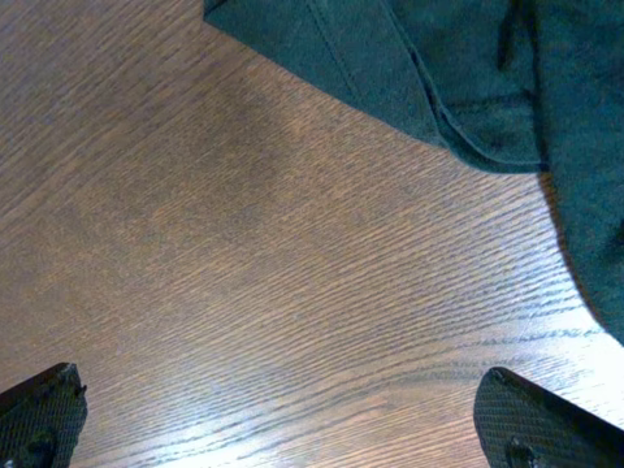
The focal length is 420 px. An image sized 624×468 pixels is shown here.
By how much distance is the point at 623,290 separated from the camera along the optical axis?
0.171m

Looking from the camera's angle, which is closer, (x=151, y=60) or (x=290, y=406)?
(x=151, y=60)

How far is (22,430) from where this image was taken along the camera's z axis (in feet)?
0.227

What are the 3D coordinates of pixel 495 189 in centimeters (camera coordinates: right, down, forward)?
(7.3, -1.8, 17.4)

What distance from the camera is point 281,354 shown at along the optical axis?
0.209m

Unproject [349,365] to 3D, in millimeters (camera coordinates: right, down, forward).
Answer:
(17, 63, 204)

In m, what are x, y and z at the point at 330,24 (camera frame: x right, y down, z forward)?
(0.007, -0.081, 0.163)

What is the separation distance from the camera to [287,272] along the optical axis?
197mm

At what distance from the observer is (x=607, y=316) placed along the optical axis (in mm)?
177

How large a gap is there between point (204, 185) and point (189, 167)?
1.1 centimetres

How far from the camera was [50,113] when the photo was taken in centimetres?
19.6

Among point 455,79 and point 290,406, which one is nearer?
point 455,79

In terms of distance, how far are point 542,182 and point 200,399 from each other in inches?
7.62

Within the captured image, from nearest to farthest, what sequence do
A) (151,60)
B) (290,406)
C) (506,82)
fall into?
(506,82) → (151,60) → (290,406)

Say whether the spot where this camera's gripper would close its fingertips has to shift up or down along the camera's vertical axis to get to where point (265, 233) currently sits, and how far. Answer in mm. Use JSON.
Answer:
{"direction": "up", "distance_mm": 35}

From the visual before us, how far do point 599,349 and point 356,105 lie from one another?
0.143 m

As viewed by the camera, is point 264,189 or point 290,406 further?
point 290,406

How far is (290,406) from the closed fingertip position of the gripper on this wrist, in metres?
0.133

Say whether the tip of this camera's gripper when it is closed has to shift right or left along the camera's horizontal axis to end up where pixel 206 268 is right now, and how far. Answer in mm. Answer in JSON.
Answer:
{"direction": "left", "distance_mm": 44}

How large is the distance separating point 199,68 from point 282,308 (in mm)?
116

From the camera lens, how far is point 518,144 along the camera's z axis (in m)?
0.165

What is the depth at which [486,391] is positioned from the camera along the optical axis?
95mm

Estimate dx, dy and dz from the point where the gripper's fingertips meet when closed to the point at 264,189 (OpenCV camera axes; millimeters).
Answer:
(-14, -55, 94)

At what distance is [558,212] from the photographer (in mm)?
172

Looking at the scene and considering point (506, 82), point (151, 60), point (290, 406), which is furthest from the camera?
point (290, 406)

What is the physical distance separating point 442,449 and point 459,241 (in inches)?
4.11

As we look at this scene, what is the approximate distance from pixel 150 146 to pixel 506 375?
0.170m
